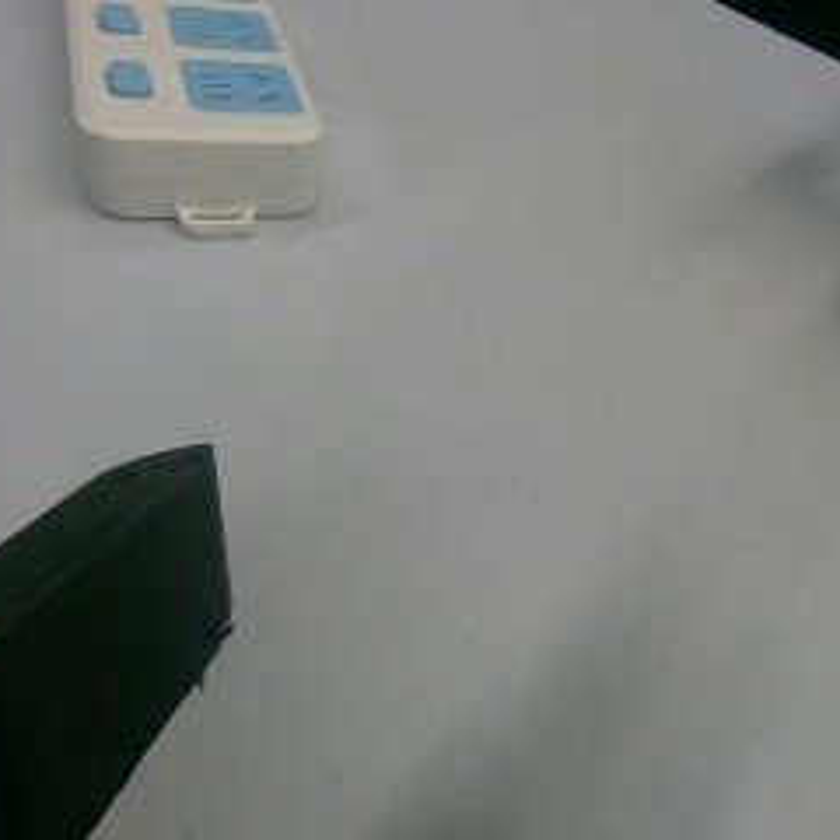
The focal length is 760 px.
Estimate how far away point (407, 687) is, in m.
0.156
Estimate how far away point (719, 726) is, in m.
0.168
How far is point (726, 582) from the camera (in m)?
0.197
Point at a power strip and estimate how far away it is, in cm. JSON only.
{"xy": [194, 103], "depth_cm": 23.3}
